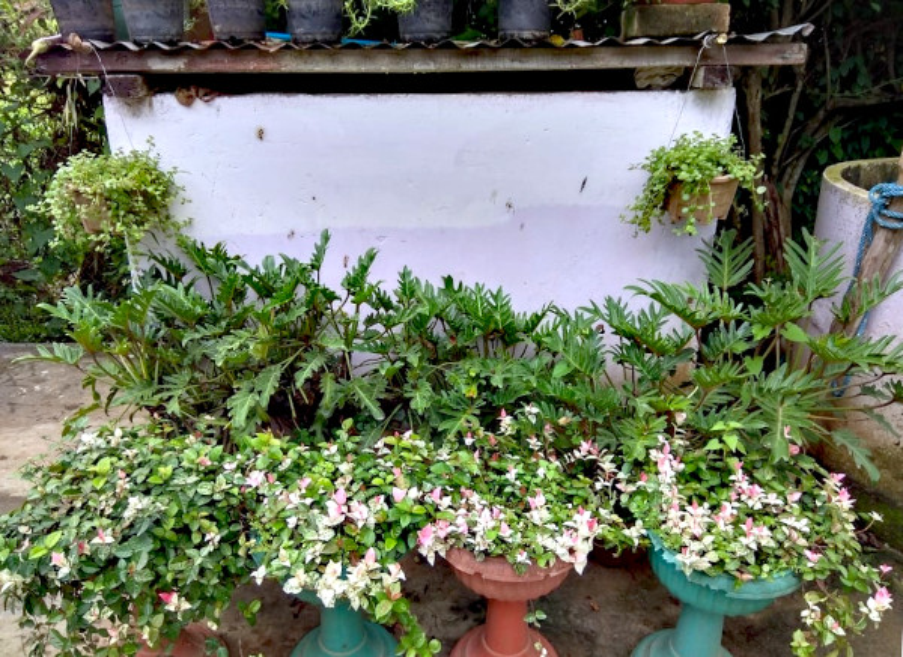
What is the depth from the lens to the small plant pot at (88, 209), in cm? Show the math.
Edges: (76, 190), (92, 234)
True size parallel to the image plane ≈ 20.2 cm
Size in pixels = √((92 - 76)² + (234 - 190)²) = 47 px
Focal length ≈ 650 px
Distance from the camera = focal length · true size / size in pixels = 650 · 20.2 / 47 = 279.4 cm
